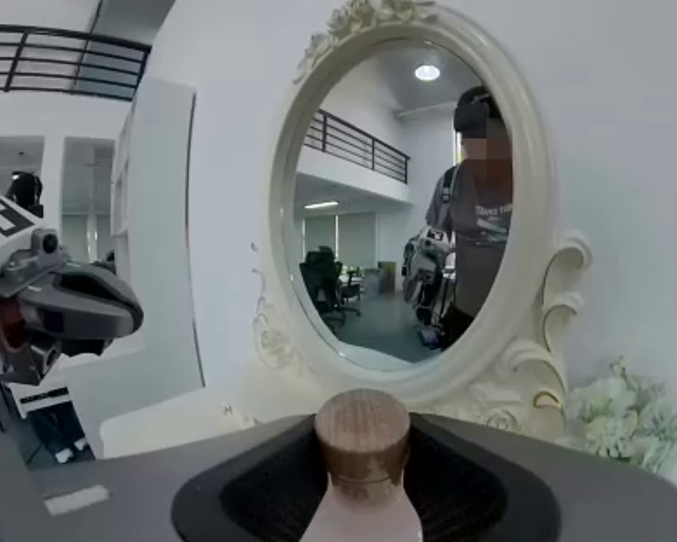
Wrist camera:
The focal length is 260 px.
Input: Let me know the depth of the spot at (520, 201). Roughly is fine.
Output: roughly 24cm
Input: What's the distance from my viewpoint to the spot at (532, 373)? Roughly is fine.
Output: roughly 24cm
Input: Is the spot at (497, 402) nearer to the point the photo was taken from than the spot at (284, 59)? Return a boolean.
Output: true
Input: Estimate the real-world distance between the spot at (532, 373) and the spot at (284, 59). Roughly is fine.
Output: roughly 77cm
